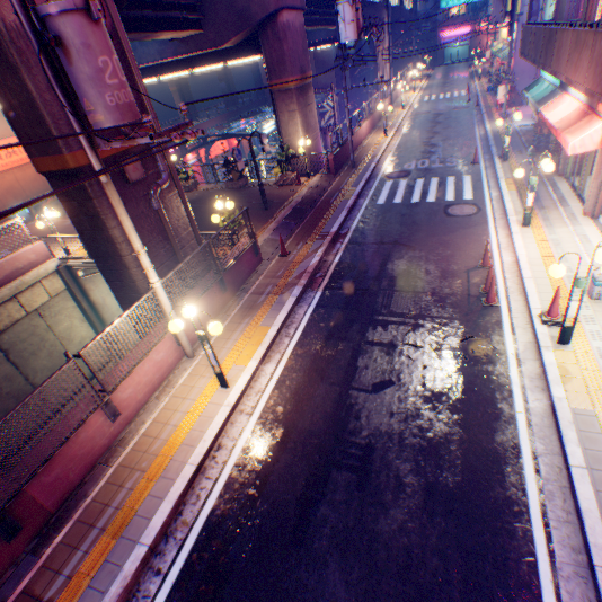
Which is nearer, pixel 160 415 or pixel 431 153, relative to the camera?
pixel 160 415

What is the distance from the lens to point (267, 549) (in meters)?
5.75

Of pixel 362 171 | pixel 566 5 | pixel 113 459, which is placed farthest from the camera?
pixel 362 171

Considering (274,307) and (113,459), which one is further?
(274,307)

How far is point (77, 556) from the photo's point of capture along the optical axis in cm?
606

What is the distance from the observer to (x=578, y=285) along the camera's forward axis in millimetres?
6687

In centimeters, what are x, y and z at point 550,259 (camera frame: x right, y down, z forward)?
(717, -119, 1006)

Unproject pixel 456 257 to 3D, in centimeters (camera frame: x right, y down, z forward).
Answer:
(505, -142, 1151)

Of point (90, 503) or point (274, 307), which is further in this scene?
point (274, 307)

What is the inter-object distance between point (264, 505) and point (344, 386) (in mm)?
2889

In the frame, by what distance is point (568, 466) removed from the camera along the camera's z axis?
5.61m

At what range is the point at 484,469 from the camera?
603 cm

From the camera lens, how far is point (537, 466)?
590 centimetres

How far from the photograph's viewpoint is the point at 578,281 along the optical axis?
21.8 ft

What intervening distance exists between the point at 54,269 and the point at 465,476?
18176 millimetres

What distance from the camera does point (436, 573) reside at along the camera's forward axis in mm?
5056

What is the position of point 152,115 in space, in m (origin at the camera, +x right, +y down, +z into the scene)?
(-3.96, -4.99, 9.72)

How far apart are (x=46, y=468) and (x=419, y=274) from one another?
1007 cm

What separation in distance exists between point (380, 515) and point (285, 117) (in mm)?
19624

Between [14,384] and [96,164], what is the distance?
13.8 meters

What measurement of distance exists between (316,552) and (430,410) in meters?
3.27

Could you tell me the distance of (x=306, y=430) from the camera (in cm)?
737

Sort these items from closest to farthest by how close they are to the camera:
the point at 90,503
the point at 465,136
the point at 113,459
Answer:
1. the point at 90,503
2. the point at 113,459
3. the point at 465,136
